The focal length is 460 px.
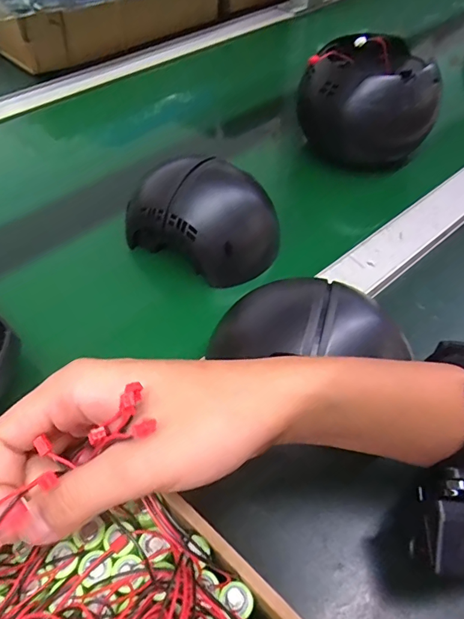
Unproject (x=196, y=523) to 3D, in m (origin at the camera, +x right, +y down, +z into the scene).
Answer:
(-0.016, 0.093, 0.198)

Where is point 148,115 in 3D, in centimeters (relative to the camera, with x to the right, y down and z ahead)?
(-12.5, -29.1, 68.5)

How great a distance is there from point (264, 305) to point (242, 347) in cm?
3.0

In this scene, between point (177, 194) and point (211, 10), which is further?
point (211, 10)

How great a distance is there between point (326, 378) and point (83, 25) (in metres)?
0.584

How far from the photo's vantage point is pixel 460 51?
73.2cm

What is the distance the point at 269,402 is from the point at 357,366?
45 millimetres

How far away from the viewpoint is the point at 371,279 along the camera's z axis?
36.4 centimetres

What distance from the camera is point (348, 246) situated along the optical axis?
1.795ft

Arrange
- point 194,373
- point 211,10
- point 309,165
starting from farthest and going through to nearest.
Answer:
point 211,10 > point 309,165 > point 194,373

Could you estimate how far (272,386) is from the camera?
0.174m

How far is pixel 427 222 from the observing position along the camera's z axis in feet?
1.342

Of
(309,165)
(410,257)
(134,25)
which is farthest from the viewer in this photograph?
(134,25)

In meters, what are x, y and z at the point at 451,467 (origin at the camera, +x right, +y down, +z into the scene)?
(0.099, 0.071, 0.206)

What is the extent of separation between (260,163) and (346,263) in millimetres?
201

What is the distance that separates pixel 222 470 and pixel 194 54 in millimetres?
714

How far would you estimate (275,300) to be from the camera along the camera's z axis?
0.286 m

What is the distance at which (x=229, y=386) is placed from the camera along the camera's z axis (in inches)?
6.68

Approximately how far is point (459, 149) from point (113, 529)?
36.10 inches

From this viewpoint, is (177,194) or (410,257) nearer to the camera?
(177,194)

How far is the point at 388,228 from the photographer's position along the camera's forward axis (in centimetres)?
39.8

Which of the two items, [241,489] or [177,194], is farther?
[177,194]

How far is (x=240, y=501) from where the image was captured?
0.261 metres
